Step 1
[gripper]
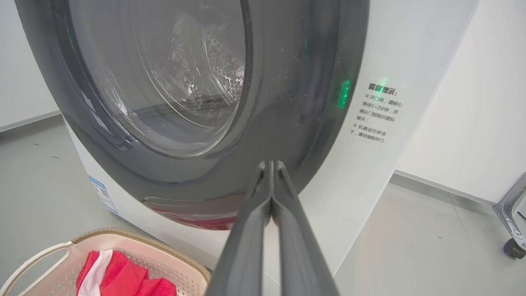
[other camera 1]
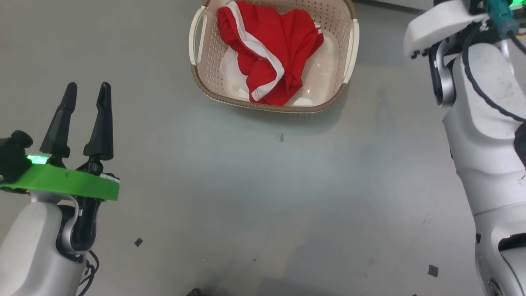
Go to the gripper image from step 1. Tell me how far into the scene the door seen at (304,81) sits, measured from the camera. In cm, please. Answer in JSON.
{"estimate_cm": 13}
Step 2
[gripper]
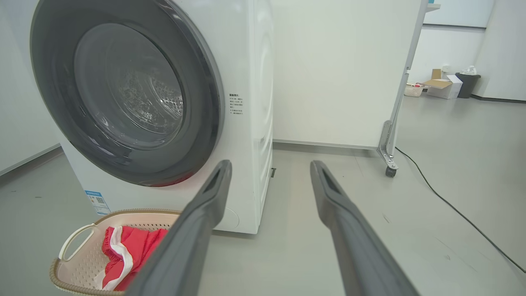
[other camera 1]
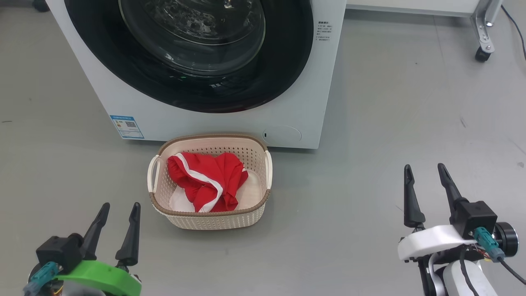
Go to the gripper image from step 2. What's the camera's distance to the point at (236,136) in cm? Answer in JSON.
{"estimate_cm": 42}
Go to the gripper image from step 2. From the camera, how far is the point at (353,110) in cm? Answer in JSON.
{"estimate_cm": 88}
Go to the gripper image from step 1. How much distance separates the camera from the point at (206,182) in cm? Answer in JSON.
{"estimate_cm": 23}
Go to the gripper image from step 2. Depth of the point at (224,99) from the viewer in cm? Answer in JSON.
{"estimate_cm": 39}
